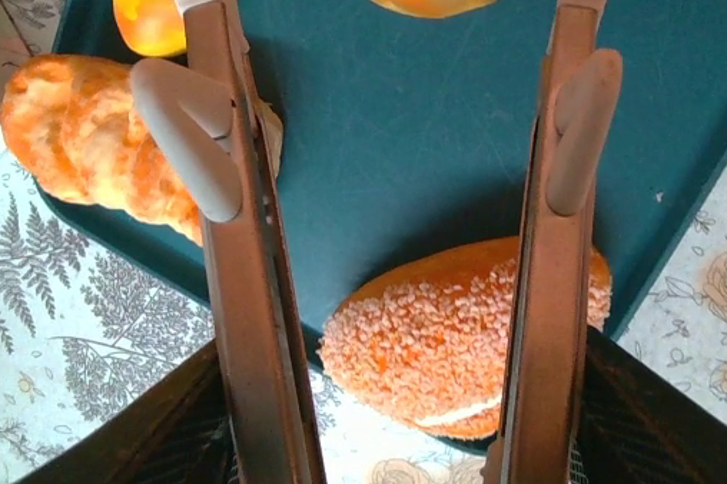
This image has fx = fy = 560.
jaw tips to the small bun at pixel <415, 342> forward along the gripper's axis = 6.6 cm
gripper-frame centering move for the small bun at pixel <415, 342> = 0.5 cm to the right, 6.2 cm down
